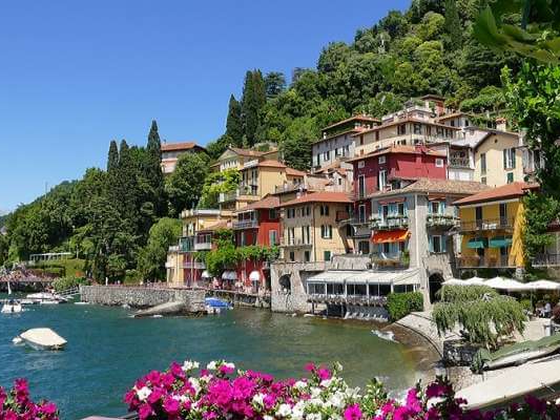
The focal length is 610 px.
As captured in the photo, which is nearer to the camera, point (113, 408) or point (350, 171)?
point (113, 408)

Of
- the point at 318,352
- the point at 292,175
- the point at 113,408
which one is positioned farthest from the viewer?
the point at 292,175

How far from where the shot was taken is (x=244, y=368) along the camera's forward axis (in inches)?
1119

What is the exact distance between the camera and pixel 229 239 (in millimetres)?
64384

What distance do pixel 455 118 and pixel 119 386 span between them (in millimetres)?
52386

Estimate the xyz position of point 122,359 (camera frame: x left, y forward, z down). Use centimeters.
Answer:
(820, 3233, 780)

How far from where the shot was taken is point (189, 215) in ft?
242

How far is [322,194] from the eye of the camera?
52.9 m

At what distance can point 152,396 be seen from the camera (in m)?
6.56

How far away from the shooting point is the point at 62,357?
33.8m

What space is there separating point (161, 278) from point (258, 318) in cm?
3334

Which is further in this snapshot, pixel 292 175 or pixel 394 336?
pixel 292 175

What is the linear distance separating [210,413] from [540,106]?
9.00 metres

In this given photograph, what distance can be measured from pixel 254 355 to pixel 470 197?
61.3 ft

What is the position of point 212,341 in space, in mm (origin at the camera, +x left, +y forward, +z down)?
(4068, 37391, 8003)

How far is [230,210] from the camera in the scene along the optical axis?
7512 centimetres

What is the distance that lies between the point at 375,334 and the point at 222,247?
102ft

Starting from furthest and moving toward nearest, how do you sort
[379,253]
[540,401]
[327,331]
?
[379,253]
[327,331]
[540,401]

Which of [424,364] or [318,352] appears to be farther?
[318,352]

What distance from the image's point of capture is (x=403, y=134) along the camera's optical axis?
63.0 meters

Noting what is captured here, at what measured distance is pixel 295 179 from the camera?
7493 cm

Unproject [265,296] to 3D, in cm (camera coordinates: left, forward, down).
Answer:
(130, 5478, 774)

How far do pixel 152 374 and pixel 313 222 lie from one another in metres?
45.8
